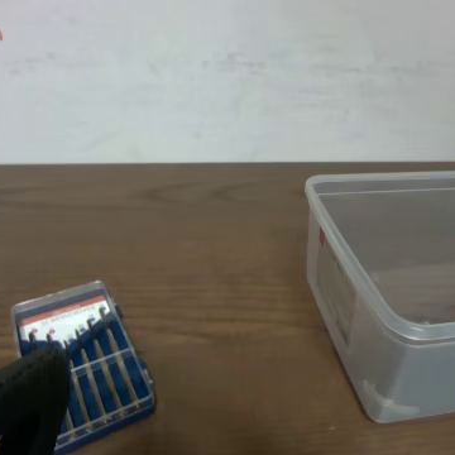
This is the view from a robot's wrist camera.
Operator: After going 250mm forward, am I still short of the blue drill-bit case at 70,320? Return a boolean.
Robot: false
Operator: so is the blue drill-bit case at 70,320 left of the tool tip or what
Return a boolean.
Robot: true
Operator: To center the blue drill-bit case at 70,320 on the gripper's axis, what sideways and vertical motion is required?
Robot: left: 157mm, then down: 134mm
